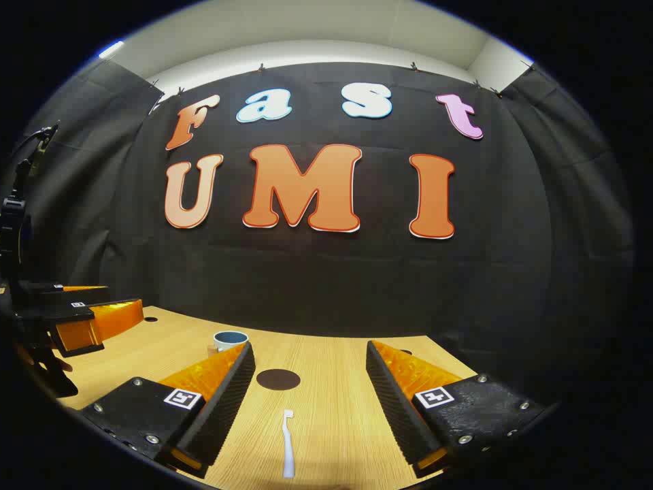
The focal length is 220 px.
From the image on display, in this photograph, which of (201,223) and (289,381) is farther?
(201,223)

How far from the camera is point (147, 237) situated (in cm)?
66.1

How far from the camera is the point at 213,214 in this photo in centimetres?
64.0

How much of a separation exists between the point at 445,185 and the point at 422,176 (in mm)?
78

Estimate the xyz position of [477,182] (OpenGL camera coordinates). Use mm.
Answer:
(495, 231, -560)

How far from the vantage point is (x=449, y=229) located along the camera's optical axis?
57.3 cm

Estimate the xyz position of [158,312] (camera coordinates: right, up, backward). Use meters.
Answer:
(-0.622, -0.285, -0.601)

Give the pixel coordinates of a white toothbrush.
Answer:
(288, 442)

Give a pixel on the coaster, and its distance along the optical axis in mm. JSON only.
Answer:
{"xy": [278, 380], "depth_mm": 350}

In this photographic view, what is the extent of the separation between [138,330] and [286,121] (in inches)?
34.20

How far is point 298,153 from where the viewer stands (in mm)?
600

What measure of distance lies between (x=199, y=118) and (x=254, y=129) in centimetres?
30.8

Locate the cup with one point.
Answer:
(229, 339)

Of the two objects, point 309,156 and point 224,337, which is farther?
point 309,156

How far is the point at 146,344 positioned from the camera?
348mm

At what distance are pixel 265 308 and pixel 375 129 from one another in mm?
728

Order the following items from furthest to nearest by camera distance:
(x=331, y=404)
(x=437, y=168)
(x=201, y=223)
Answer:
(x=201, y=223) → (x=437, y=168) → (x=331, y=404)

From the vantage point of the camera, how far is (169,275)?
26.35 inches

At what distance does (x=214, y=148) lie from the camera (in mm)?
631

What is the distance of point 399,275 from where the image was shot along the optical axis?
1.980ft
